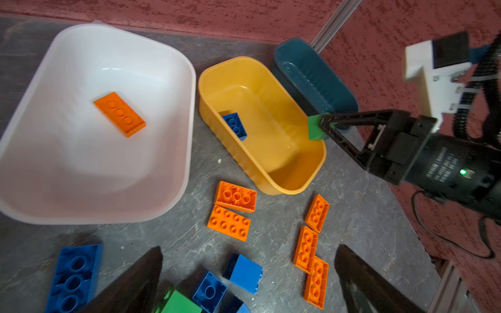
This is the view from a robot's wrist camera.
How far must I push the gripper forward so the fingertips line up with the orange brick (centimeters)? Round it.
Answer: 20 cm
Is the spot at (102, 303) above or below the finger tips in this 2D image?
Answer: Below
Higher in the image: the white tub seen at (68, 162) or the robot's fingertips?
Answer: The white tub seen at (68, 162)
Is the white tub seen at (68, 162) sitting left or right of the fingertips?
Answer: Left
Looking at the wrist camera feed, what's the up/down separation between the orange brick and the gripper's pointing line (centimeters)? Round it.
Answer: Up: 2 cm
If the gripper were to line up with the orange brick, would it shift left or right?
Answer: Left
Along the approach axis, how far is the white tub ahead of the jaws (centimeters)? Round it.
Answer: 14 cm
